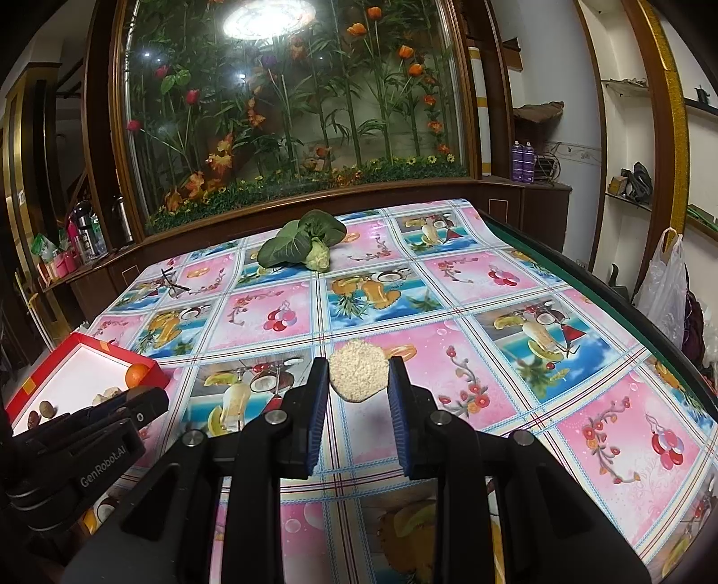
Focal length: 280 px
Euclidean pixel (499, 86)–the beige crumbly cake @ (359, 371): 157.8cm
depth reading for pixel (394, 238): 45.8cm
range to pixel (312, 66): 90.6cm
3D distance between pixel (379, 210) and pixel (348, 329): 31.5cm
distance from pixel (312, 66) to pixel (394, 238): 106.2cm
